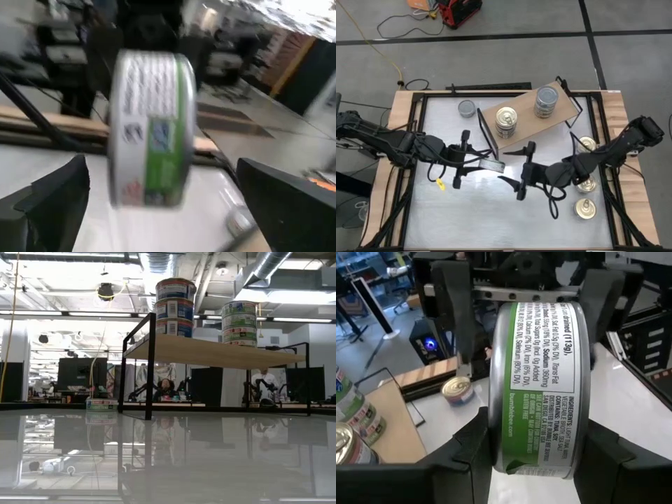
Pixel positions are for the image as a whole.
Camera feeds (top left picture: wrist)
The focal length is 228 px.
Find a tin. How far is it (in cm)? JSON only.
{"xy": [150, 129], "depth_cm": 9.8}
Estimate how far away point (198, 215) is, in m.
0.530
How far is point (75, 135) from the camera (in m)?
0.629
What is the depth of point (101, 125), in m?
0.705
